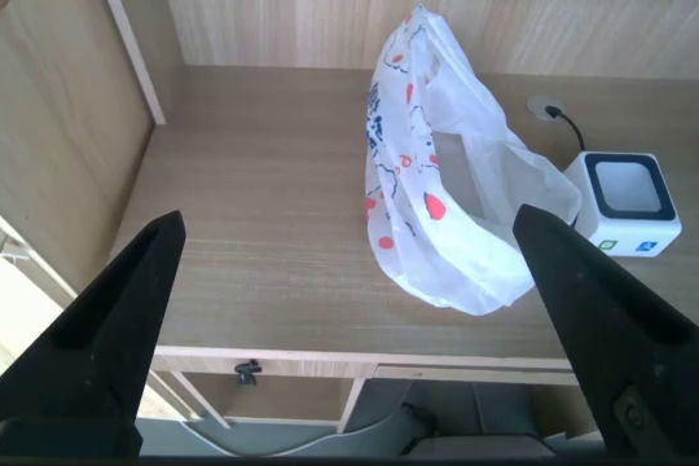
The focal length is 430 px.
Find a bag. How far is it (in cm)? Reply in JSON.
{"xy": [456, 174], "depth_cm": 54.6}
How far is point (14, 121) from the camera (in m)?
0.35
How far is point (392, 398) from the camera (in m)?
1.05
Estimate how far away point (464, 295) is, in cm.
41.4
